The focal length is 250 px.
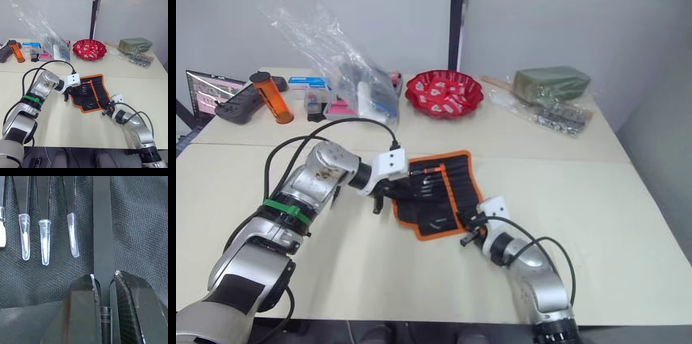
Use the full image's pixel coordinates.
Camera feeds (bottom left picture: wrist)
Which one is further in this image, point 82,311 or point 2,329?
point 2,329

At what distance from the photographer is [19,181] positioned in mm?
135

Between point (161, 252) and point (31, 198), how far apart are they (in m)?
0.075

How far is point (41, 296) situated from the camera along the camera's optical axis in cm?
11.9

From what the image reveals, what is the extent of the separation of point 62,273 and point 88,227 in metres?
0.028

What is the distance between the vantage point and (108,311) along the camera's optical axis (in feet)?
0.327

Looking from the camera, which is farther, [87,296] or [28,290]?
[28,290]

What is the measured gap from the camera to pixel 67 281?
0.120m

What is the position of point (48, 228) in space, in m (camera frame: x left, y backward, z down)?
(0.018, -0.126, -0.016)

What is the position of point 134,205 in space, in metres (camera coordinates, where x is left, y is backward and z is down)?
(-0.028, -0.135, -0.030)

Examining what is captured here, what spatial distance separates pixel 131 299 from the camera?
73mm

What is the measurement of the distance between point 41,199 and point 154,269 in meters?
0.069

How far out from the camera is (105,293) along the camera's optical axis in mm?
105

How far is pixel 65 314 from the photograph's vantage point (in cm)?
6.9

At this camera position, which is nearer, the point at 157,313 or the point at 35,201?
the point at 157,313

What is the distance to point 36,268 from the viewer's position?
12.3 centimetres

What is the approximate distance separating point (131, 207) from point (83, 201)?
0.026 m
